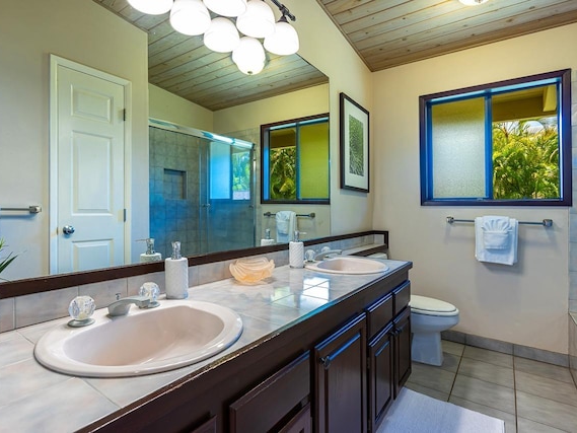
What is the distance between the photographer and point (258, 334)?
2.64 ft

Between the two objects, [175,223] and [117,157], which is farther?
[175,223]

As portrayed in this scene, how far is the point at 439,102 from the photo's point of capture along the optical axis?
288cm

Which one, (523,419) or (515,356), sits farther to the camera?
(515,356)

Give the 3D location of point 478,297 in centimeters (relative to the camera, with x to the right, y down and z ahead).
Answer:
(154, 66, 265)

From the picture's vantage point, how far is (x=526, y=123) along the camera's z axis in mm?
2572

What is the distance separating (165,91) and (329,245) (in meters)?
1.48

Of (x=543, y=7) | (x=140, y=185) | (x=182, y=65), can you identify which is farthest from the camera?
(x=543, y=7)

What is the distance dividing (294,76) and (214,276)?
4.49 feet

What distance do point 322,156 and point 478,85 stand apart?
1471mm

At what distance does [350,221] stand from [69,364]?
7.55 feet

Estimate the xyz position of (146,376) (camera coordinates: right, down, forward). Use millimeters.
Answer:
(-264, 298, 584)

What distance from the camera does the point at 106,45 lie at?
103 cm

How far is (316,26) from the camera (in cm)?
220

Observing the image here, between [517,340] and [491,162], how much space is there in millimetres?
1404

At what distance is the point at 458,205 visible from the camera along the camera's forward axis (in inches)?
107

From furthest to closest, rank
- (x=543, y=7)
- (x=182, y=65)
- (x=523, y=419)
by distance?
(x=543, y=7) → (x=523, y=419) → (x=182, y=65)

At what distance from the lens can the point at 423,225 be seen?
2.88m

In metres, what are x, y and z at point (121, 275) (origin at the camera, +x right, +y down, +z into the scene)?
(-0.55, 0.19, 1.03)

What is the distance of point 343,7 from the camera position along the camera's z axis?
7.26ft

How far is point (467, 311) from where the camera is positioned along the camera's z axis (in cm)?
269

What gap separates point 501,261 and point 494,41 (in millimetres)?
1716
